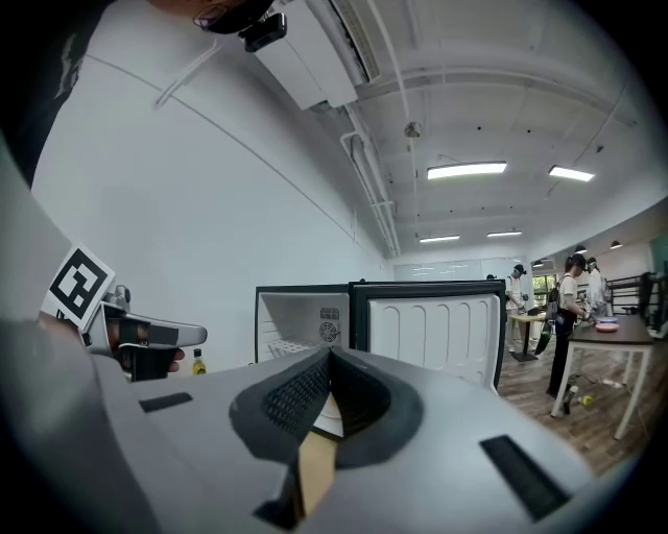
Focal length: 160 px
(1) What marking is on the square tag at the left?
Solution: It has a black-and-white blocky pattern, like a fiducial marker.
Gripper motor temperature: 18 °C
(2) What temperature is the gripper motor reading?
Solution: The gripper motor is reading 18 °C.
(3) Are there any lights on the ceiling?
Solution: Yes, there are.
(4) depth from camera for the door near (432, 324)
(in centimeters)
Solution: Its depth is about 28.6 cm.
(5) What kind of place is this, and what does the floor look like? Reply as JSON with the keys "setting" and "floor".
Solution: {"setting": "indoor workspace", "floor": "brown wood-look planks"}
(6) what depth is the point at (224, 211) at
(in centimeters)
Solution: The depth is 68.0 cm.
